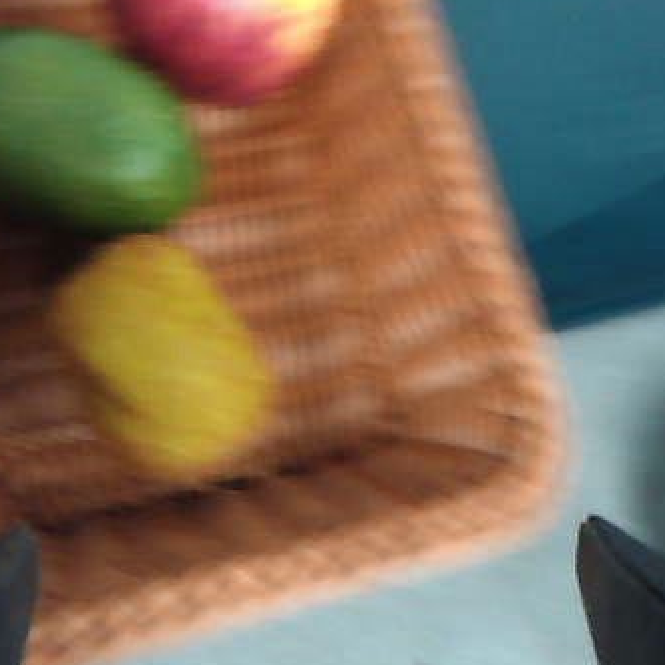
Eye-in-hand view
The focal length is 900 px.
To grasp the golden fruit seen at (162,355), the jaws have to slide left.
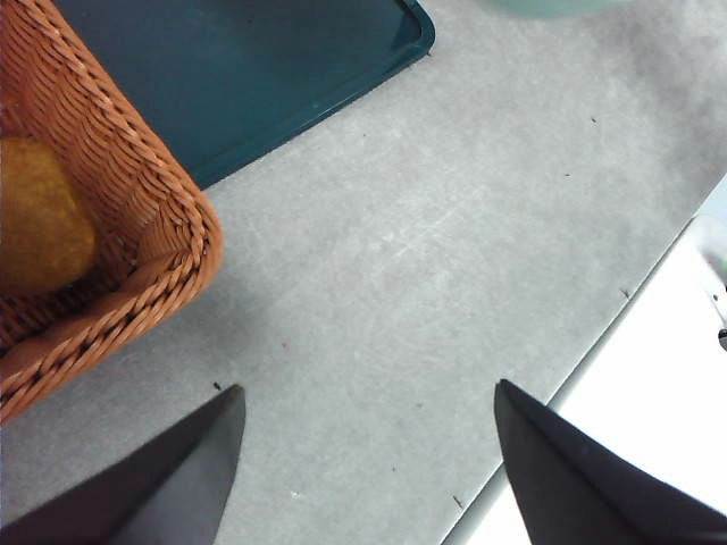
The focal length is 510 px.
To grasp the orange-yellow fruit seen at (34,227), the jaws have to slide left.
